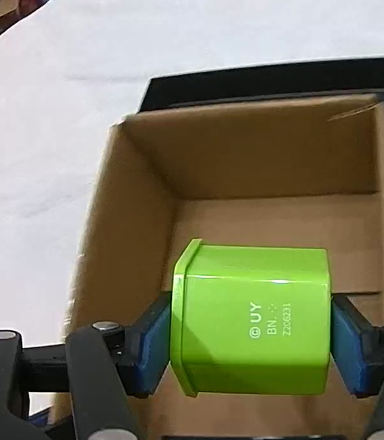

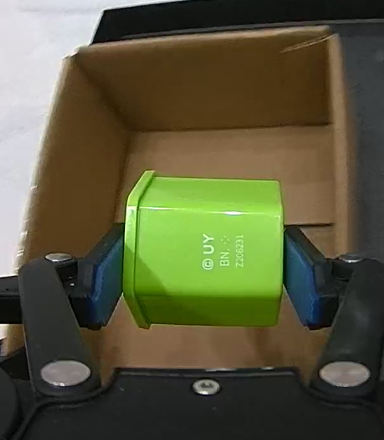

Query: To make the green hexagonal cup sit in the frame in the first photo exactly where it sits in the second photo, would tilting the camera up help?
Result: No.
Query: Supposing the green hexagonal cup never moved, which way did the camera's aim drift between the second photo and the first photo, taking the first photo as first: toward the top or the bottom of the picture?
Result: The bottom.
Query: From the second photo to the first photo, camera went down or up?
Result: Up.
